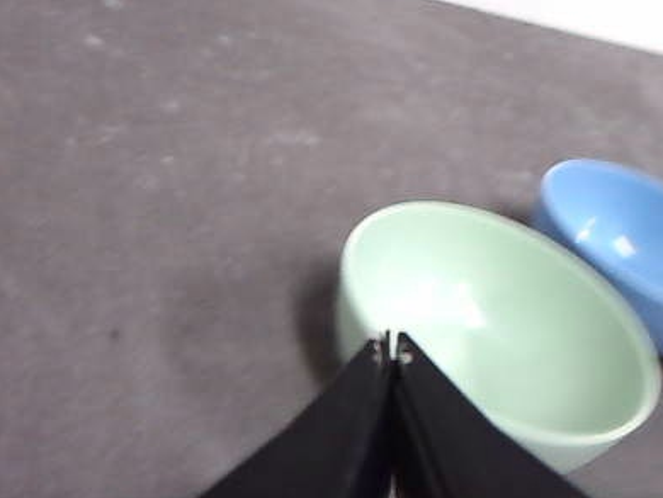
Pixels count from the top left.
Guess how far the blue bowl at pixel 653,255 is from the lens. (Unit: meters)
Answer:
0.477 m
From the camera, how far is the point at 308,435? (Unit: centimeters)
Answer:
9.6 cm
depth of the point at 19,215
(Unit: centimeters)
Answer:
35.3 cm
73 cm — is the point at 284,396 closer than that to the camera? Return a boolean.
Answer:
true
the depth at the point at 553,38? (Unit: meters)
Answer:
0.903 m
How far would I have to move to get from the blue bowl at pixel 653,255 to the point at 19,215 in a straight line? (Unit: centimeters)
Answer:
36.3 cm
